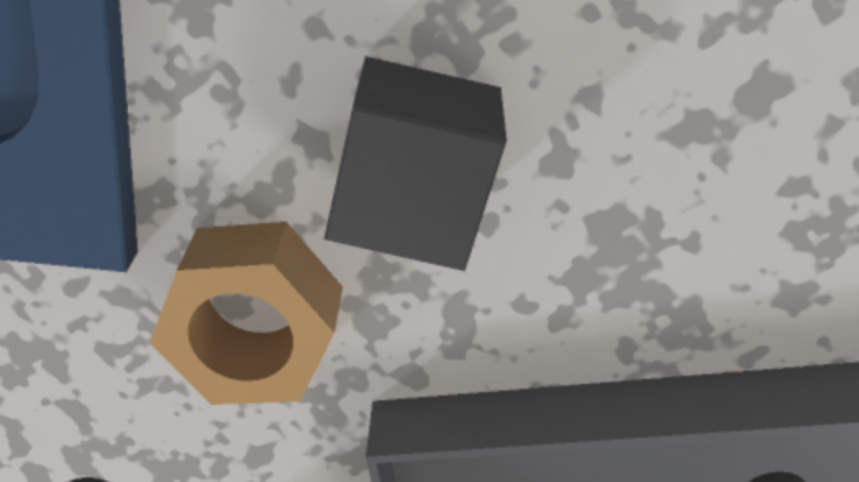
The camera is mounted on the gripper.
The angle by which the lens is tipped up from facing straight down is 29°.
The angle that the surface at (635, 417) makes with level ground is 90°.
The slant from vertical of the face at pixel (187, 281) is 90°.
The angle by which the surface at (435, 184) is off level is 0°.
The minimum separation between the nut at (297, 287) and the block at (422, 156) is 14 millimetres.
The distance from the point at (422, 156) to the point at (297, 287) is 40 millimetres.
